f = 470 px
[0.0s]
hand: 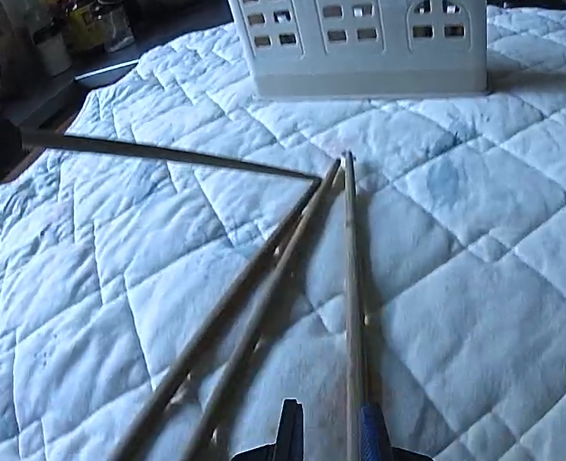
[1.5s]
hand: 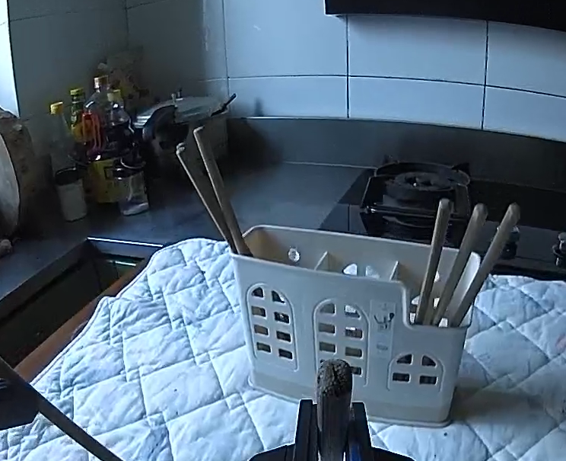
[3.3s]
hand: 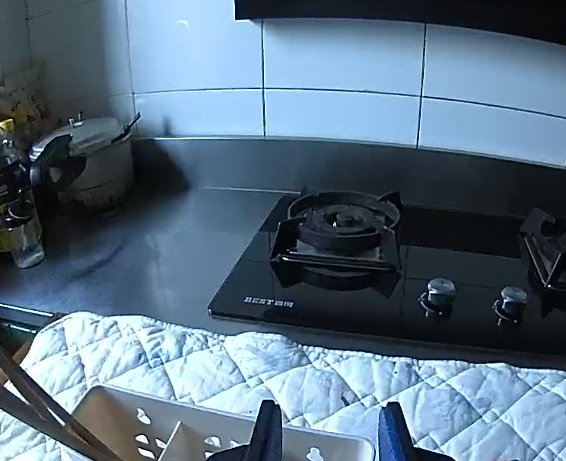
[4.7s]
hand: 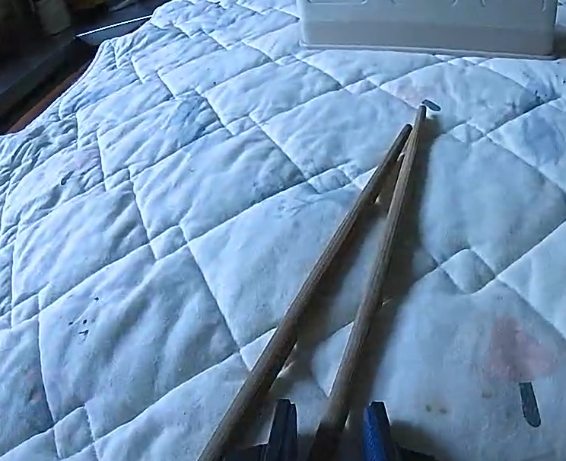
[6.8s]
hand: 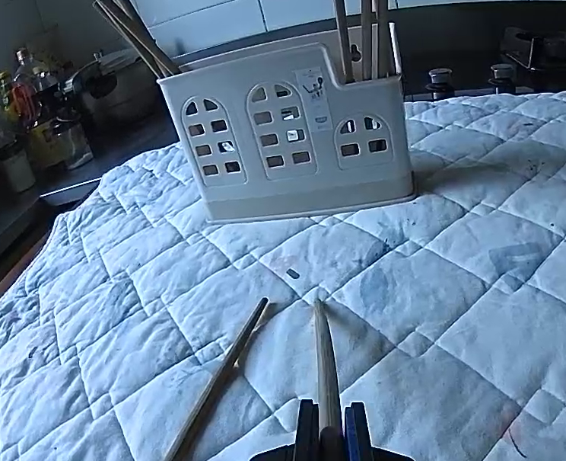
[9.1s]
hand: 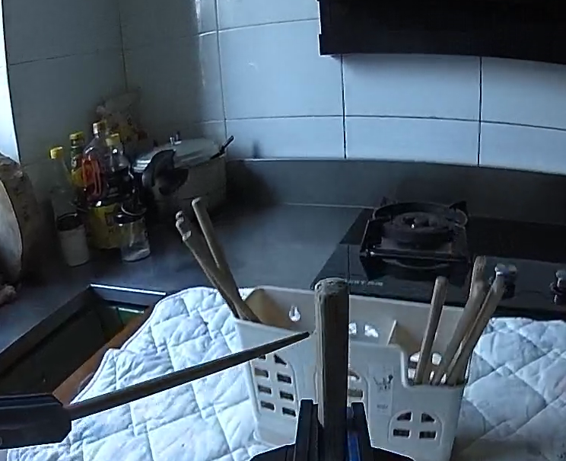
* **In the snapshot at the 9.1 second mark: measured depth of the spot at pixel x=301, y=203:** 121.6 cm
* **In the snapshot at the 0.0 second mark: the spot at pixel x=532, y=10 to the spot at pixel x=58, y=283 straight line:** 58.0 cm
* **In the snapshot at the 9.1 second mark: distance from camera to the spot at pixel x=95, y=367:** 58.8 cm
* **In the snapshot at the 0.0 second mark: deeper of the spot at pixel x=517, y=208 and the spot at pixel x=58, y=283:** the spot at pixel x=58, y=283
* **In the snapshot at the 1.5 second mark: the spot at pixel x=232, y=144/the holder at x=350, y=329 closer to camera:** the holder at x=350, y=329
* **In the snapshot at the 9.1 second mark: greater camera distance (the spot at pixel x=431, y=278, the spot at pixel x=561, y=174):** the spot at pixel x=561, y=174
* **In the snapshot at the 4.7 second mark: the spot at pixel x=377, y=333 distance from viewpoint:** 14.6 cm
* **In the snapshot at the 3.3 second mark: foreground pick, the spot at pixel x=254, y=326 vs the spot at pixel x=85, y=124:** the spot at pixel x=254, y=326
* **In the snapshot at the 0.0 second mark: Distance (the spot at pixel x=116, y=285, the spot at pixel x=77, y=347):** 4.4 cm
